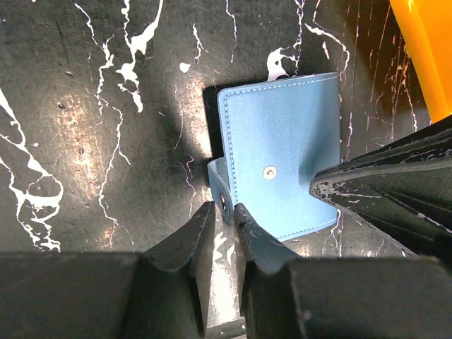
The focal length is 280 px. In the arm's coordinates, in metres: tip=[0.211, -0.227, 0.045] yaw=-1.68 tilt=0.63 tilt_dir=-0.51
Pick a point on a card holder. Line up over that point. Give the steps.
Card holder: pixel (280, 123)
Where the gripper would land: (215, 195)
Error right in the image ≈ 0.036 m
Error up in the image ≈ 0.043 m
Image right, in the arm's axes = (cos(yaw), sin(yaw)) = (cos(-1.68), sin(-1.68)) = (-0.109, -0.994)
Image up, in the arm's axes = (-sin(yaw), cos(yaw)) = (0.994, -0.109)
Move = error right * image right + error up * image up = 0.036 * (-0.109, -0.994) + 0.043 * (0.994, -0.109) = (0.039, -0.040) m
Target = tip + move = (0.211, -0.227) + (0.039, -0.040) = (0.250, -0.267) m
Length of the move = sqrt(0.039^2 + (-0.040)^2) = 0.056 m
Already lined up (within 0.02 m)? 0.056 >= 0.02, so no
